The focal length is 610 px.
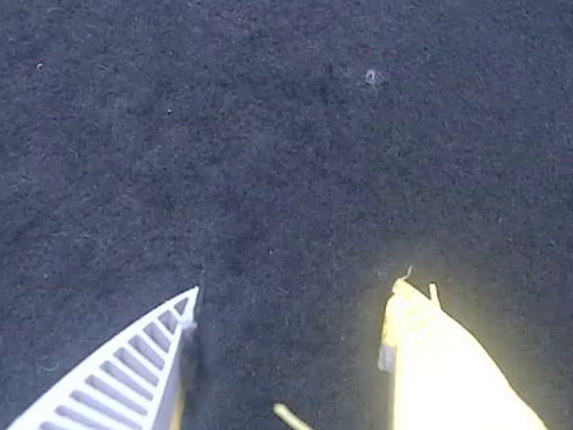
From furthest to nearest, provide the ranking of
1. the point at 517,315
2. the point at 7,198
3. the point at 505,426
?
the point at 517,315 → the point at 7,198 → the point at 505,426

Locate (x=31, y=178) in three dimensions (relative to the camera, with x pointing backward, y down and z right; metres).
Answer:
(-0.185, -0.011, -0.078)

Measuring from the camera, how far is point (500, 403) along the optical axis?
0.317 ft

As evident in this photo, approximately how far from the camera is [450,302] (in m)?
0.21

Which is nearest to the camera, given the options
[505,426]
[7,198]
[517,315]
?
[505,426]

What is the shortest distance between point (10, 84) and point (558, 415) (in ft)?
0.69

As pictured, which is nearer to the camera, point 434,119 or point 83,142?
point 83,142

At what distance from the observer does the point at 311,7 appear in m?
0.26

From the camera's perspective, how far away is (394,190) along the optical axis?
225 millimetres

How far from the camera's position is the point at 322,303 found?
194 mm

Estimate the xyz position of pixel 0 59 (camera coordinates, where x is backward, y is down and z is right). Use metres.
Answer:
(-0.200, -0.051, -0.094)

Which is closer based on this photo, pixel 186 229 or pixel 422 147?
pixel 186 229

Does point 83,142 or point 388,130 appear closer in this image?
point 83,142

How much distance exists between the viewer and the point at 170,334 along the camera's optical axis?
11.8 centimetres

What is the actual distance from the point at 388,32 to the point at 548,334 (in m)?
0.14

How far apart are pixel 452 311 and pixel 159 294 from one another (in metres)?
0.10

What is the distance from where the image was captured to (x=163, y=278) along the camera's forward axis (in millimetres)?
182

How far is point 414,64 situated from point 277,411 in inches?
6.24

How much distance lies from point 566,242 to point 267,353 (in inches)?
5.21

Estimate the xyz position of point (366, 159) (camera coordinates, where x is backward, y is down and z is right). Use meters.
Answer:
(-0.228, -0.021, 0.030)

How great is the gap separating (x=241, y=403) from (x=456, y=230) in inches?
4.10

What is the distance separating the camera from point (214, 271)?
0.617 ft

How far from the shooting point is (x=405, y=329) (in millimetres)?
119
